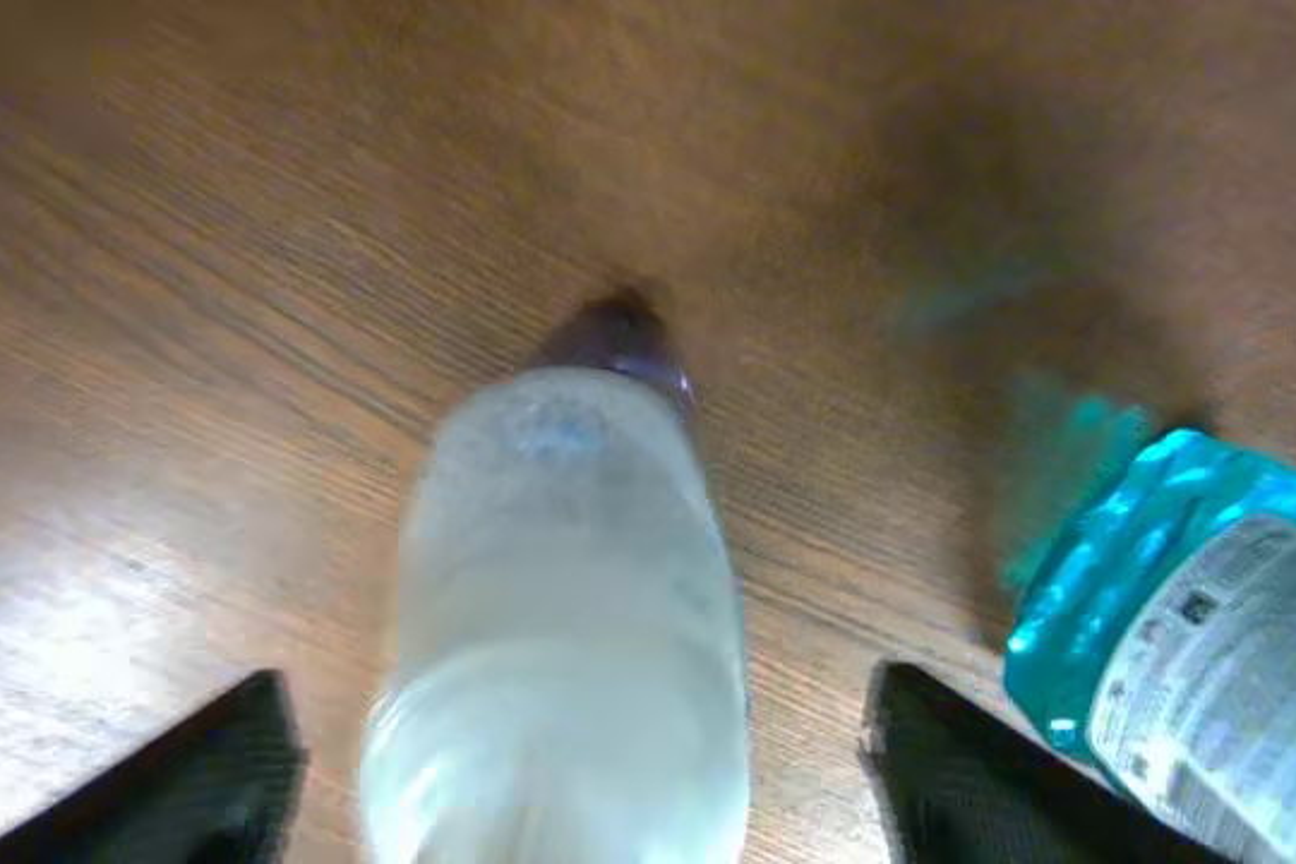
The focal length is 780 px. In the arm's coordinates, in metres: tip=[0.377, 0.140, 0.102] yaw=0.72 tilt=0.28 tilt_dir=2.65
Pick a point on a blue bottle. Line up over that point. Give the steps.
Blue bottle: at (1179, 601)
Going straight down, the gripper lands at: (634, 485)
Offset right in the image: about 0.110 m
Offset up in the image: about -0.009 m
Image right, in the arm's axes = (cos(yaw), sin(yaw)) = (cos(0.72), sin(0.72)) = (0.752, 0.659)
Image up, in the arm's axes = (-sin(yaw), cos(yaw)) = (-0.659, 0.752)
Move = offset right * image right + offset up * image up = 0.110 * (0.752, 0.659) + (-0.009) * (-0.659, 0.752) = (0.089, 0.066) m
New position = tip + move = (0.377, 0.140) + (0.089, 0.066) = (0.466, 0.206) m
Length of the move = sqrt(0.089^2 + 0.066^2) = 0.111 m
Lined up already (within 0.02 m)? 0.111 >= 0.02, so no
